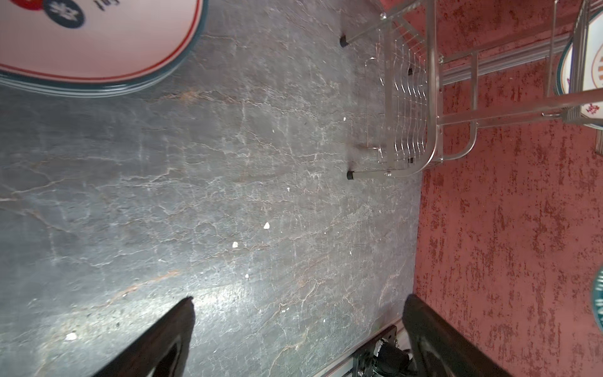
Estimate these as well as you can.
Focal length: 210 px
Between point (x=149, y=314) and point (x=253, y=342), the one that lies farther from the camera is point (x=253, y=342).
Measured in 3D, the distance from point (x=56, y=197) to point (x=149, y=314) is one hundred twenty-one millimetres.
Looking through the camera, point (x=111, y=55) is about one hundred forty-seven millimetres away.
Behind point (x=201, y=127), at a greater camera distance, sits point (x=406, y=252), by four hundred ten millimetres.
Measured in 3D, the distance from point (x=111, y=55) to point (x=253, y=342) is three hundred seventeen millimetres.
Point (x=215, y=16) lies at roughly two hundred thirty-three millimetres from the camera.
